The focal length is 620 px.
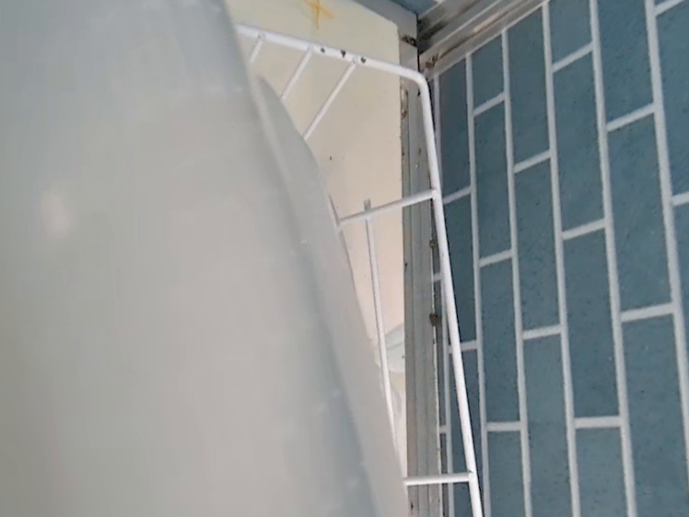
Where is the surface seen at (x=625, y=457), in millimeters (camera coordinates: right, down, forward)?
(182, 120, 381)

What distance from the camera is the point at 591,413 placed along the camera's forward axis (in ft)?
1.33

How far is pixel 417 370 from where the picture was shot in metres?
0.52

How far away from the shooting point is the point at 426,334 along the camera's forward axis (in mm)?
540

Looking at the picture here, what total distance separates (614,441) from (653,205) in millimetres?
147

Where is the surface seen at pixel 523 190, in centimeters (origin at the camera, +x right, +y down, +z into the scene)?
(14.3, -4.8, 48.8)

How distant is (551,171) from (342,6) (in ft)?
0.64

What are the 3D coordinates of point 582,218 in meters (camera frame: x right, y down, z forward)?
(0.172, -0.025, 0.439)

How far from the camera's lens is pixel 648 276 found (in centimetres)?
39.0

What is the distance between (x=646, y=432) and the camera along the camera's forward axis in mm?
373

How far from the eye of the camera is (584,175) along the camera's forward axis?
44.3cm

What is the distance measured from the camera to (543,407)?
43.9 cm

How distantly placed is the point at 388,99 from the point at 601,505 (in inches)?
12.47

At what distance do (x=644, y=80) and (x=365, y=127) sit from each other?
19.6 cm

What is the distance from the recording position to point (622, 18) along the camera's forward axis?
0.44 metres

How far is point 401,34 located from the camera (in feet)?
1.79
